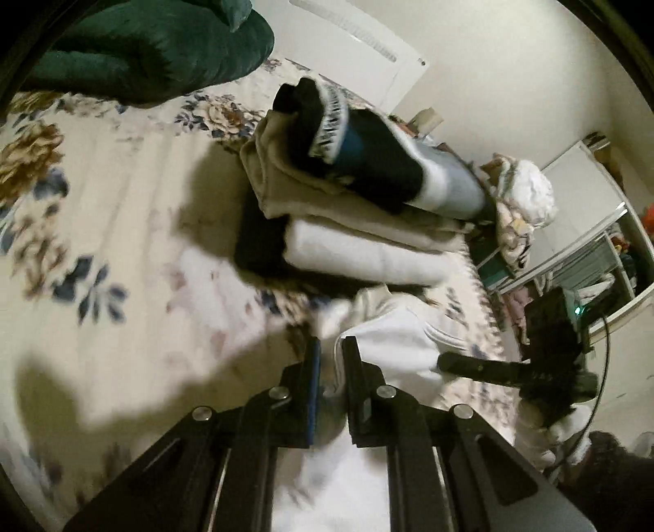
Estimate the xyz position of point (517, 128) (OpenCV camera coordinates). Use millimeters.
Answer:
(1696, -1347, 1459)

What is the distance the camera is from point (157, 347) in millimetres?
161

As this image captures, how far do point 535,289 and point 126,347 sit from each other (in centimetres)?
287.5

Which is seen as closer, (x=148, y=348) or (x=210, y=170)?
(x=148, y=348)

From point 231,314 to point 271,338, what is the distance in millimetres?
44

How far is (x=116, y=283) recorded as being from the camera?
0.157 metres

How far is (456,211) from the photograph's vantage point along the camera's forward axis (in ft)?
0.779

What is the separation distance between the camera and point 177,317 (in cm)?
18.3

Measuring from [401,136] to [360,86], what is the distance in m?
1.309

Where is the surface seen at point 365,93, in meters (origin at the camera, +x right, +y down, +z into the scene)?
(0.212, -1.067, 1.147)

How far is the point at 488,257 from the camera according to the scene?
1461 mm

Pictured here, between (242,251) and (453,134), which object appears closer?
(242,251)

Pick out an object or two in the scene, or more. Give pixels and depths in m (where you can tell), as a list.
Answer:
- white shirt [392, 339]
- dark green pillow [155, 44]
- flowery bedspread [122, 213]: 0.181 m

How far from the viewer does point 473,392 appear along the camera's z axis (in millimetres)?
373

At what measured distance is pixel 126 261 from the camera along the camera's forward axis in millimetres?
170

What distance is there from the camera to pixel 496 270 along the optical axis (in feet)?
6.133

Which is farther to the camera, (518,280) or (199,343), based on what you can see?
(518,280)
